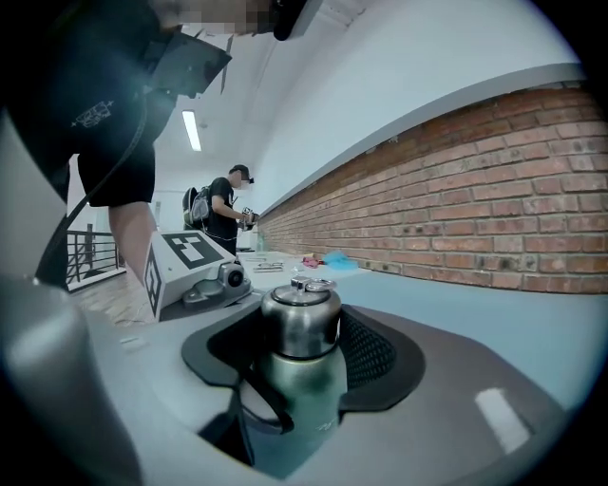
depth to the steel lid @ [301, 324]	2.8 inches
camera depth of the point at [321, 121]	33.9 inches
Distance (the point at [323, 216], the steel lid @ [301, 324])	41.8 inches
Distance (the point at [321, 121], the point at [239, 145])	114.0 inches
